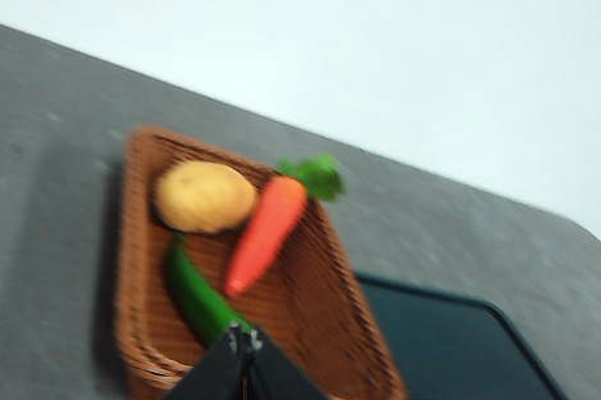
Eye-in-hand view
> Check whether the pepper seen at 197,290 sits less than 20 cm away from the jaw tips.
Nope.
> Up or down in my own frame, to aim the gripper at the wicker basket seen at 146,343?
Down.
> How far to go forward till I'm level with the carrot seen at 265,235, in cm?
34.4 cm.
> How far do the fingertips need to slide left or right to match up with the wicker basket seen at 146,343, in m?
Left by 0.054 m.
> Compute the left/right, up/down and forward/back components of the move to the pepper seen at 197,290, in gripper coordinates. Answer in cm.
Left by 3.4 cm, down by 11.5 cm, forward by 26.4 cm.
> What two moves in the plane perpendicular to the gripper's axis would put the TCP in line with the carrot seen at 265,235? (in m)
Right by 0.016 m, down by 0.105 m.
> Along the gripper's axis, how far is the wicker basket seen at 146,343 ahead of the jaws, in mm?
169 mm.
